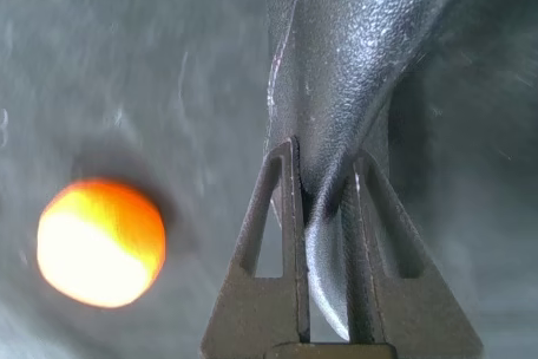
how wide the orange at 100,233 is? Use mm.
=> 77 mm.
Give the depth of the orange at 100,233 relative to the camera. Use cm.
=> 22.0 cm.
